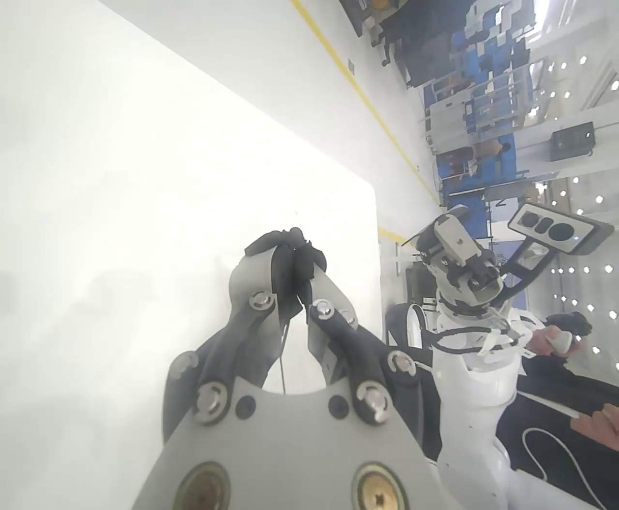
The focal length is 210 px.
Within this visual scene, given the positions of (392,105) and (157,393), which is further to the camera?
(392,105)

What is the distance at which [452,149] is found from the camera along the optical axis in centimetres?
502.2

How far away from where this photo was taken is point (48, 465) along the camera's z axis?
19.3 centimetres

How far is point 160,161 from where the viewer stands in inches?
11.01

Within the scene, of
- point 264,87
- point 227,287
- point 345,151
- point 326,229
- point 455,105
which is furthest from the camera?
point 455,105

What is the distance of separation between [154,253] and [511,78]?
7029 millimetres

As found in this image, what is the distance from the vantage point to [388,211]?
2840 millimetres

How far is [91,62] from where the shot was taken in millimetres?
234

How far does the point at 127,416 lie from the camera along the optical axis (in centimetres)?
23.7

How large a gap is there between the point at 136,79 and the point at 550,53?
26.125 ft

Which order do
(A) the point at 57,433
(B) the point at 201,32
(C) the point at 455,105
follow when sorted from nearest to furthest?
(A) the point at 57,433 → (B) the point at 201,32 → (C) the point at 455,105

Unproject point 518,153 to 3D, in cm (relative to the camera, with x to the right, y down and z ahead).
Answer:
(531.1, -241.4, 519.0)

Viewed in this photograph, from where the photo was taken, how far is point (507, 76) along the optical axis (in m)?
4.35

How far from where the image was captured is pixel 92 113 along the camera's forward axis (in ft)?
0.76

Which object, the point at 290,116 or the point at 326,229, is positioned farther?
the point at 290,116

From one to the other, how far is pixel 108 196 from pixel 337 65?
8.434 feet

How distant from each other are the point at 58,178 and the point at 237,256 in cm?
21.3

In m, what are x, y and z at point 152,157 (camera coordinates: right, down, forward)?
(-0.184, -0.121, 0.273)

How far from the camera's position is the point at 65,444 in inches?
7.93

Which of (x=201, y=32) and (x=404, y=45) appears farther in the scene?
(x=404, y=45)

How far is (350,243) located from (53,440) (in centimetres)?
64.3

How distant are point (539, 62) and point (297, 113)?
660.8 cm

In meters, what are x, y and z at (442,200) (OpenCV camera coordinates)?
(3.826, -1.398, 5.705)
